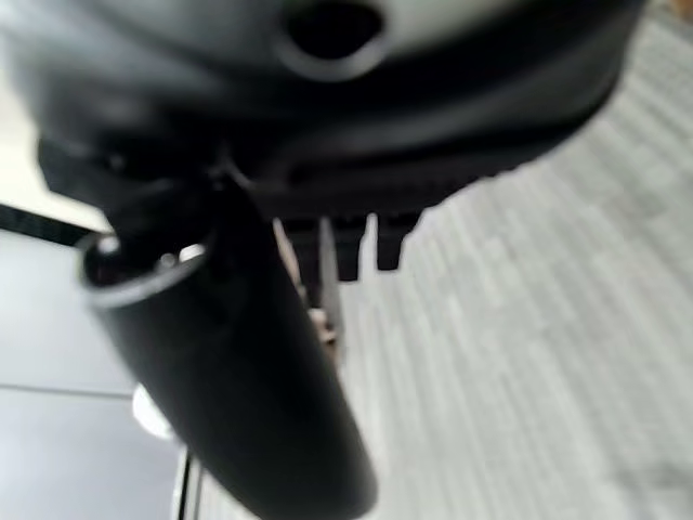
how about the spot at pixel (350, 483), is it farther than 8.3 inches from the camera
No
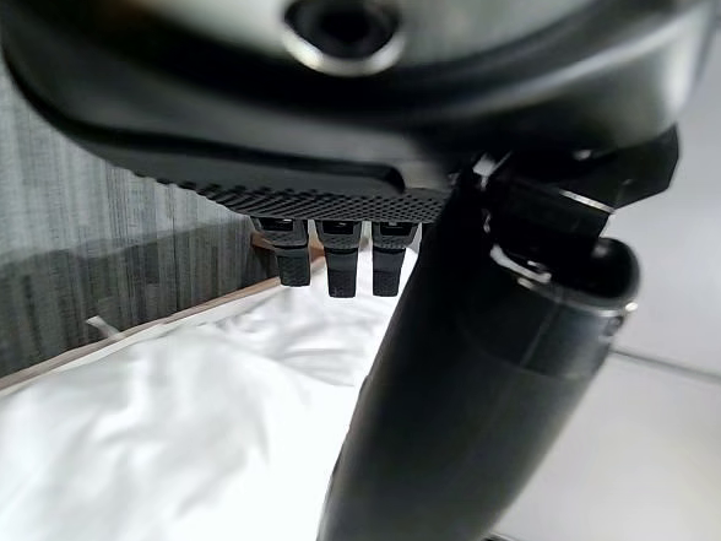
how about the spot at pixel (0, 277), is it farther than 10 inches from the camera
Yes
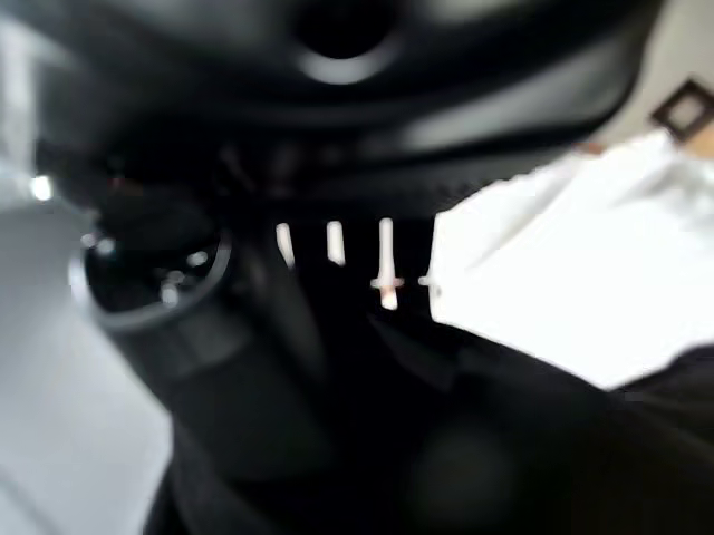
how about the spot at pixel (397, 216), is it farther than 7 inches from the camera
No
